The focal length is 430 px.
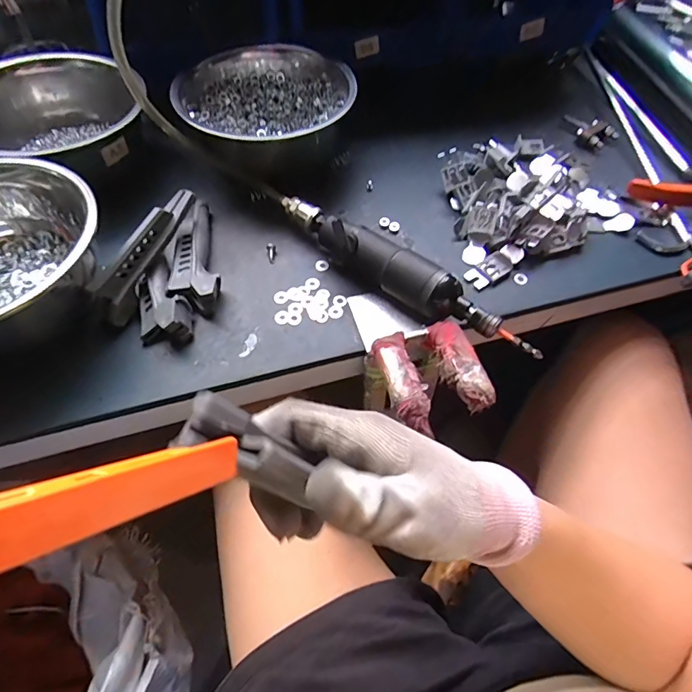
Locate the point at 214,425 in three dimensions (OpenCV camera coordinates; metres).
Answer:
(-0.048, 0.029, 0.157)

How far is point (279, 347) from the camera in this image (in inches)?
13.97

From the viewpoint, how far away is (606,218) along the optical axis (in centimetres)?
44.4

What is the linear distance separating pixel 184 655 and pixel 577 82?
0.871m

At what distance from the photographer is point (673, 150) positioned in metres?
0.495

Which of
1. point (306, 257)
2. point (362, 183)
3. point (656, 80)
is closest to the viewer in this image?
point (306, 257)

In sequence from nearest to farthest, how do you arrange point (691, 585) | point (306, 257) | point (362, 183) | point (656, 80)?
point (691, 585)
point (306, 257)
point (362, 183)
point (656, 80)

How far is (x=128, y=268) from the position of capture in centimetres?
35.4

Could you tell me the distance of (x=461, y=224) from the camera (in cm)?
42.4

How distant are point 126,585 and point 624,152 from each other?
0.751 meters

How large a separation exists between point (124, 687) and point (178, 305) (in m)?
0.371

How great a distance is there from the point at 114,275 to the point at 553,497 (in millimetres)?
540

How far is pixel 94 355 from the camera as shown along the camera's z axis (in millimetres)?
347

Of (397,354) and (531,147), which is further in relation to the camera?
(531,147)

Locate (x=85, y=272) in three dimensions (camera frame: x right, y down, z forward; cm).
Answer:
(-21.2, -6.0, 34.7)

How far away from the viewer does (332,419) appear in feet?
0.623

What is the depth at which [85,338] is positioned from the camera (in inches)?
13.64

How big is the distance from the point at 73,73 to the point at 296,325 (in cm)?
35.0

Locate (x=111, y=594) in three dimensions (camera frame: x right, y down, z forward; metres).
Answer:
(-0.256, 0.271, 0.464)

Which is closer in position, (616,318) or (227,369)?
(227,369)

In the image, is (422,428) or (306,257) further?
(306,257)

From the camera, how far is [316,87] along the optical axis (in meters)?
0.493
